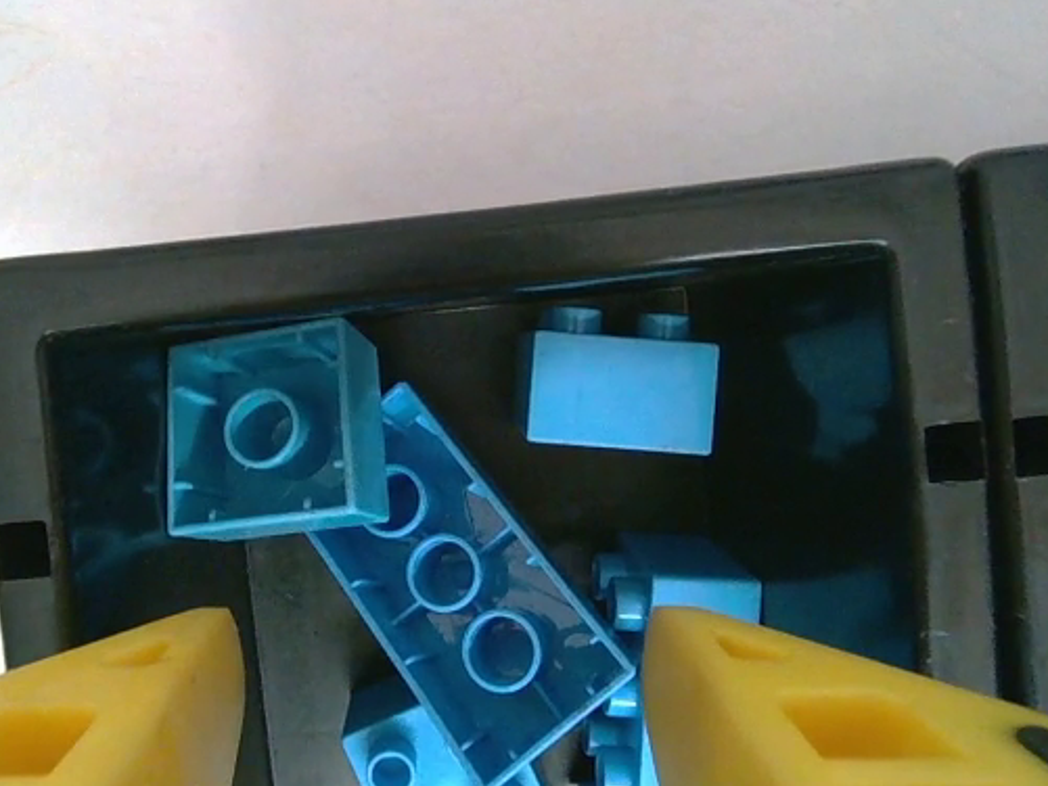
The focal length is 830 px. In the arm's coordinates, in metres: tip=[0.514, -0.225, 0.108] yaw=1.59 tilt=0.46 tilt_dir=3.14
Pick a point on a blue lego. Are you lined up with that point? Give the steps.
Blue lego: at (507, 659)
Going straight down, the gripper lands at: (437, 552)
Offset right in the picture ~ 0.012 m
Offset up in the picture ~ -0.018 m
Picture right, in the arm's axes = (cos(yaw), sin(yaw)) = (cos(1.59), sin(1.59)) = (-0.019, 1.000)
Picture up, in the arm's axes = (-sin(yaw), cos(yaw)) = (-1.000, -0.019)
Move = offset right * picture right + offset up * picture up = 0.012 * (-0.019, 1.000) + (-0.018) * (-1.000, -0.019) = (0.018, 0.012) m
Goal = tip + move = (0.514, -0.225) + (0.018, 0.012) = (0.532, -0.213) m
Length of the move = sqrt(0.018**2 + 0.012**2) = 0.022 m
Lined up (within 0.02 m)? 0.022 >= 0.02, so no
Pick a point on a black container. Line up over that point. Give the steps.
Black container: at (841, 477)
Going straight down, the gripper lands at: (437, 552)
Offset right in the picture ~ 0.058 m
Offset up in the picture ~ 0.016 m
Picture right, in the arm's axes = (cos(yaw), sin(yaw)) = (cos(1.59), sin(1.59)) = (-0.019, 1.000)
Picture up, in the arm's axes = (-sin(yaw), cos(yaw)) = (-1.000, -0.019)
Move = offset right * picture right + offset up * picture up = 0.058 * (-0.019, 1.000) + 0.016 * (-1.000, -0.019) = (-0.017, 0.058) m
Goal = tip + move = (0.514, -0.225) + (-0.017, 0.058) = (0.497, -0.167) m
Length of the move = sqrt((-0.017)**2 + 0.058**2) = 0.060 m
Lined up before moving (within 0.02 m)? 0.060 >= 0.02, so no
